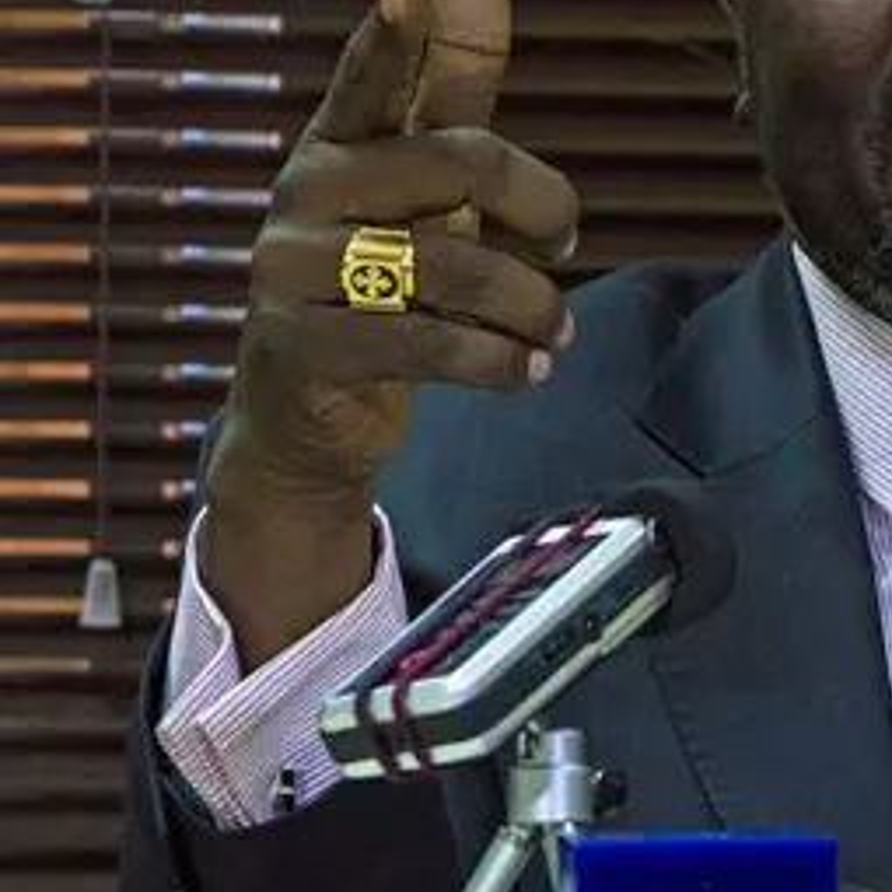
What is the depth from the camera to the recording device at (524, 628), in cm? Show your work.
Opposite edges: (333, 759), (712, 505)
Actual size across the line of sight ≈ 10.9 cm
Size in the image = √((712 − 333)² + (759 − 505)²) = 456 px
Focal length ≈ 9060 px
Distance from the camera = focal length × actual size ÷ size in the image = 9060 × 10.9 ÷ 456 = 216.6 cm
